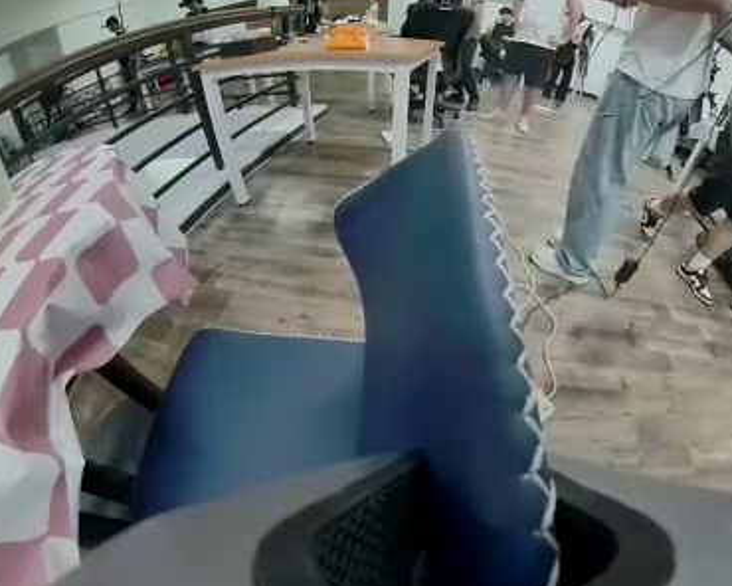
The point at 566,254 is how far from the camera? It's about 1073 mm away.
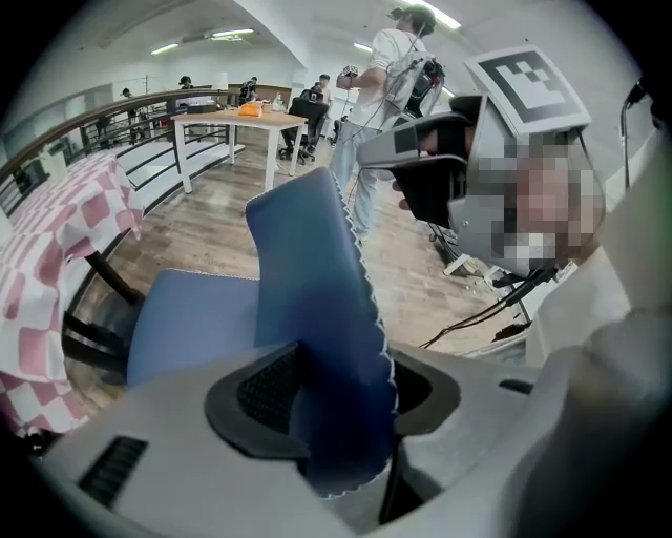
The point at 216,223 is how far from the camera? It's about 1074 mm away.
